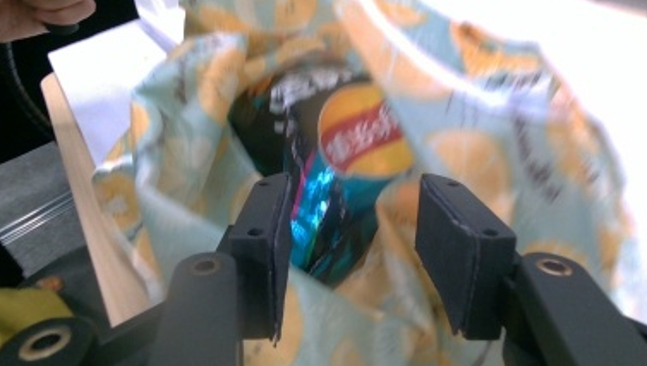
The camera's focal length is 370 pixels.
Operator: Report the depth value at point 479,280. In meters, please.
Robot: 0.073 m
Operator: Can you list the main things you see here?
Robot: A patterned bag, shiny packaging, gripper jaws, white paper, part of a hand
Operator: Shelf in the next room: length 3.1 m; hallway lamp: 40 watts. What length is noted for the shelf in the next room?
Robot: 3.1 m
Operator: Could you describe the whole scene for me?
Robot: Two black gripper jaws reach toward an open, crumpled bag or sheet with an orange-slice pattern on pale blue-green. Inside it is shiny dark packaging with a round yellow and red logo. Some white paper and part of a person's hand are visible at the upper left.
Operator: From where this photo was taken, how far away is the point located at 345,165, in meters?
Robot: 0.175 m
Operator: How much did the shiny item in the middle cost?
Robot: Can't tell from the photo
